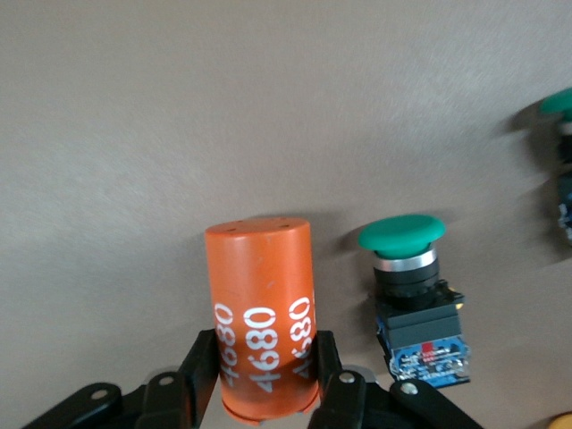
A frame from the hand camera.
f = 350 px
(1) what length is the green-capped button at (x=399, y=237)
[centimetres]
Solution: 3.9 centimetres.
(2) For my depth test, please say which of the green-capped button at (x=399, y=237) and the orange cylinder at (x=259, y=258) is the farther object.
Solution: The green-capped button.
